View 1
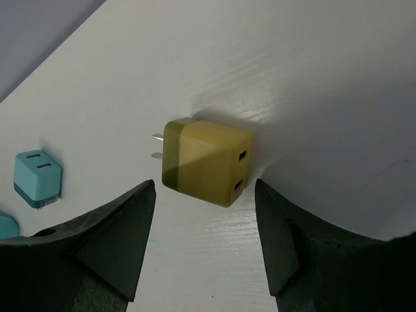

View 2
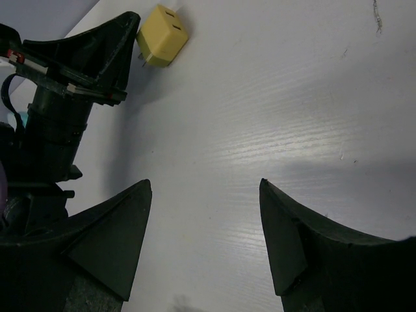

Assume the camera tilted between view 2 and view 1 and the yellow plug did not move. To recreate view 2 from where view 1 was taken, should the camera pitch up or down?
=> down
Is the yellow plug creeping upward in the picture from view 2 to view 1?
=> no
